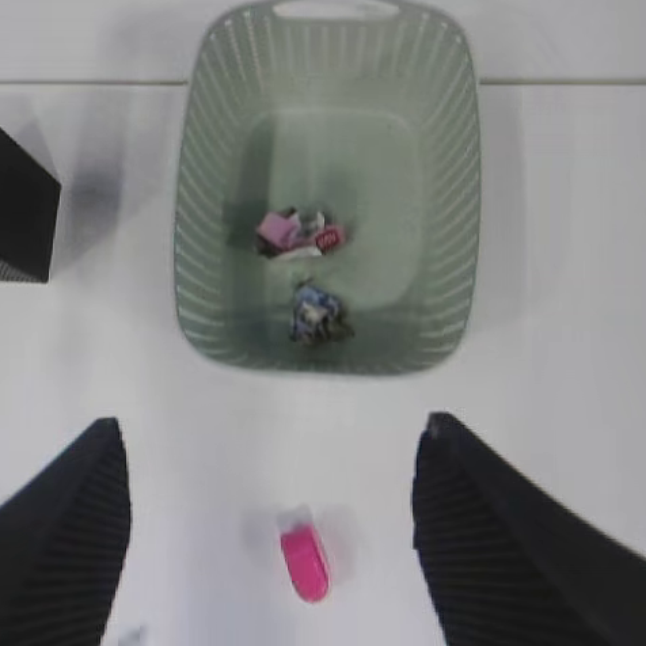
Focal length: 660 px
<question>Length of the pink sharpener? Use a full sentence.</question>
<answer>The physical length of the pink sharpener comes to roughly 0.041 metres.</answer>
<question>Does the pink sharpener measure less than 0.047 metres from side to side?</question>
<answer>yes</answer>
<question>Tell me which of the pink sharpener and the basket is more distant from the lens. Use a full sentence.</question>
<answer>Of the pair the pink sharpener and the basket, the one farther out is the basket.</answer>
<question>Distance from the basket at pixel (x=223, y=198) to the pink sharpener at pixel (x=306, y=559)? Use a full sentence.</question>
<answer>The pink sharpener and the basket are 0.222 metres apart.</answer>
